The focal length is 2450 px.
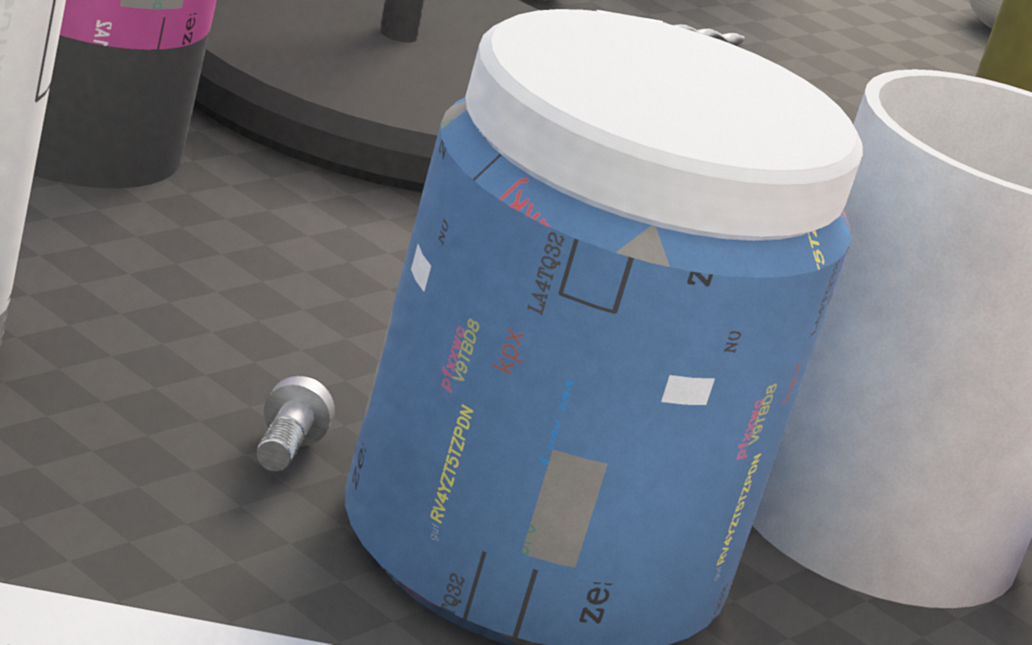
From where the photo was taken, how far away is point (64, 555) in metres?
0.487

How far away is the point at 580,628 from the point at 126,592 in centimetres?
9.0

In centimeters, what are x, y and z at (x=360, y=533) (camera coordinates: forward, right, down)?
(50.9, -3.2, 4.4)

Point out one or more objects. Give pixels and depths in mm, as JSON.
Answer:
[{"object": "bolt", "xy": [293, 420], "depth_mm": 537}]

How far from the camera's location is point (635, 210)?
45.5 centimetres

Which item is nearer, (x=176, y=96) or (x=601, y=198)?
(x=601, y=198)

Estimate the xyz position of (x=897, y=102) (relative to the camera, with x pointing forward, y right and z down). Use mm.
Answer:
(566, 88, -51)

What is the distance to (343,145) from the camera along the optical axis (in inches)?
26.90

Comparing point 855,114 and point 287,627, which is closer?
point 287,627

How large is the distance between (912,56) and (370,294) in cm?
37.0

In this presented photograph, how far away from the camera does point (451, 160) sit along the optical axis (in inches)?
18.75

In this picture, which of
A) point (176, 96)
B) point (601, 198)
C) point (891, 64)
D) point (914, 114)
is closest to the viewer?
point (601, 198)

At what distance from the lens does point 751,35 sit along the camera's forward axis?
90.5 centimetres

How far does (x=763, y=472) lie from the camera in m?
0.500

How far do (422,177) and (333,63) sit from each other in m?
0.053

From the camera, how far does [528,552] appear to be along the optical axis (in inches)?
19.02

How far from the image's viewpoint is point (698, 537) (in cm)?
49.1

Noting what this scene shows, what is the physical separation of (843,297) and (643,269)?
0.099m
